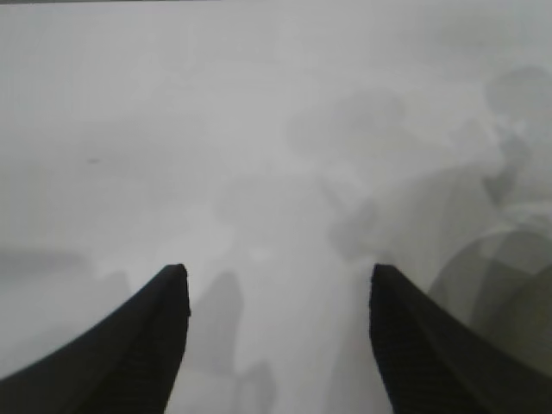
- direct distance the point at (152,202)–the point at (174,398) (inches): 3.9
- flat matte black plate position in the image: No flat matte black plate in this image.
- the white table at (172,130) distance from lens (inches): 10.1
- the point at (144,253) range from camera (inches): 9.0
